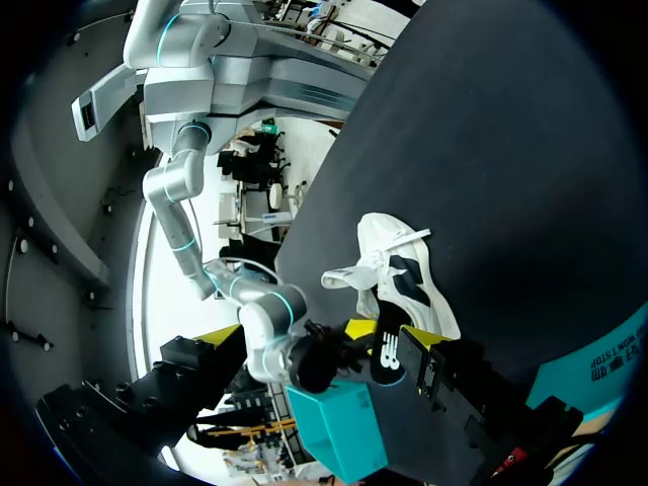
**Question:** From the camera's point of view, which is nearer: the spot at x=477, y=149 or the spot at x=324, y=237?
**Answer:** the spot at x=477, y=149

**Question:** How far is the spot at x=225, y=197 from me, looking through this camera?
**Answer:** roughly 3772 mm

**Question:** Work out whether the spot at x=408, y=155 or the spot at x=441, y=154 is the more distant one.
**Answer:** the spot at x=408, y=155

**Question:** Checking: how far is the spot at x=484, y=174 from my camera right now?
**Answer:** roughly 224 mm

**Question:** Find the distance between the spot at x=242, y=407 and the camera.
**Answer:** roughly 2004 mm

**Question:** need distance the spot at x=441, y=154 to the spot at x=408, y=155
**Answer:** roughly 77 mm

